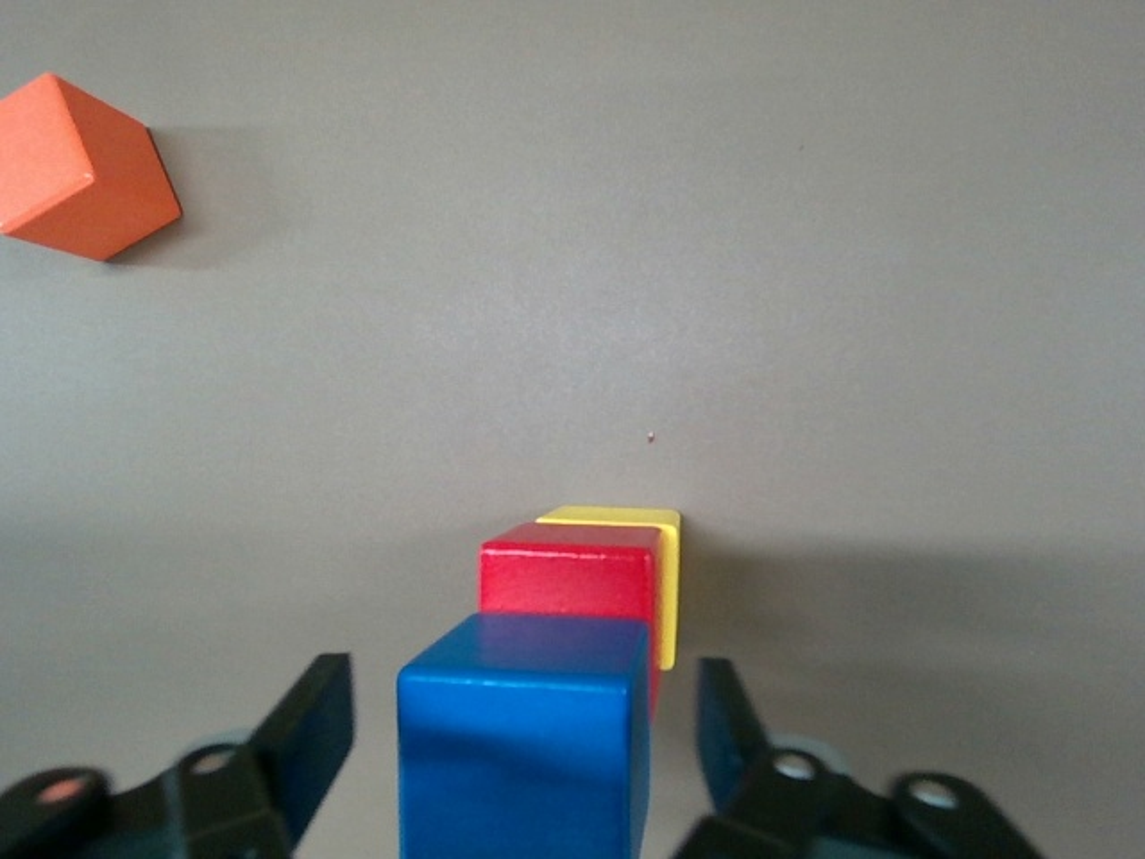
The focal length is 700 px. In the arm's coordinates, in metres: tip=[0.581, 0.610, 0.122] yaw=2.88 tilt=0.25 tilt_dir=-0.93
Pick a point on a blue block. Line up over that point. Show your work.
Blue block: at (523, 711)
Where the gripper would land: (531, 684)
Error right in the picture ≈ 0.006 m
Error up in the picture ≈ 0.004 m
Picture right, in the arm's axes = (cos(yaw), sin(yaw)) = (cos(2.88), sin(2.88)) = (-0.966, 0.259)
Picture up, in the arm's axes = (-sin(yaw), cos(yaw)) = (-0.259, -0.966)
Move = error right × picture right + error up × picture up = 0.006 × (-0.966, 0.259) + 0.004 × (-0.259, -0.966) = (-0.007, -0.002) m
Goal = tip + move = (0.581, 0.610) + (-0.007, -0.002) = (0.574, 0.608) m
Distance to move = √((-0.007)² + (-0.002)²) = 0.007 m
Lined up before the move (within 0.02 m)? 0.007 < 0.02, so yes
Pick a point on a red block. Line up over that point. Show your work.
Red block: at (582, 571)
Where the gripper would land: (531, 684)
Error right in the picture ≈ 0.009 m
Error up in the picture ≈ 0.023 m
Picture right, in the arm's axes = (cos(yaw), sin(yaw)) = (cos(2.88), sin(2.88)) = (-0.966, 0.259)
Picture up, in the arm's axes = (-sin(yaw), cos(yaw)) = (-0.259, -0.966)
Move = error right × picture right + error up × picture up = 0.009 × (-0.966, 0.259) + 0.023 × (-0.259, -0.966) = (-0.015, -0.020) m
Goal = tip + move = (0.581, 0.610) + (-0.015, -0.020) = (0.566, 0.590) m
Distance to move = √((-0.015)² + (-0.020)²) = 0.025 m
Lined up before the move (within 0.02 m)? 0.025 ≥ 0.02, so no
